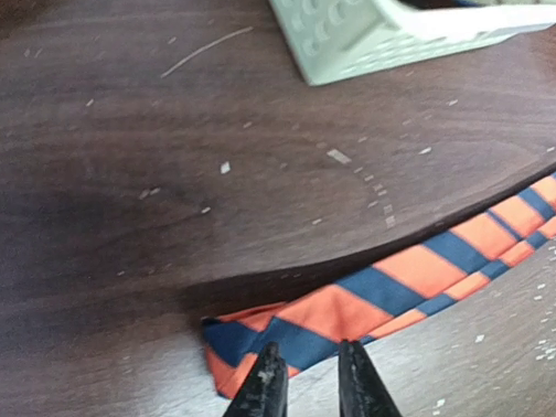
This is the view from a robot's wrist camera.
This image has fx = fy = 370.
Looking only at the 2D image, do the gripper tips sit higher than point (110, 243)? No.
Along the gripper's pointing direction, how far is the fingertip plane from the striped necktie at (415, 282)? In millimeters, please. Ignoring sideways offset, the striped necktie at (415, 282) is ahead of the fingertips along the approach axis by 82 millimeters.
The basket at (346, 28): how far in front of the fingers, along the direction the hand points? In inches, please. Projected onto the approach axis, the distance from the fingertips to the basket at (346, 28) comes to 3.6 inches.
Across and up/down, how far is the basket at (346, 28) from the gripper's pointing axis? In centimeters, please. The in-plane displacement from the gripper axis to the basket at (346, 28) amounts to 1.3 centimeters right and 7.7 centimeters up.
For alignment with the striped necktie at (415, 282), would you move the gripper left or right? In this image, the striped necktie at (415, 282) sits on the gripper's right.
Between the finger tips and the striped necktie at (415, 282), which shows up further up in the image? In the image, the striped necktie at (415, 282) appears further up.
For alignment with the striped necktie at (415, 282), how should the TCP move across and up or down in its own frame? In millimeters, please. The sideways and vertical offset from the gripper's axis to the striped necktie at (415, 282) is 55 millimeters right and 49 millimeters down.
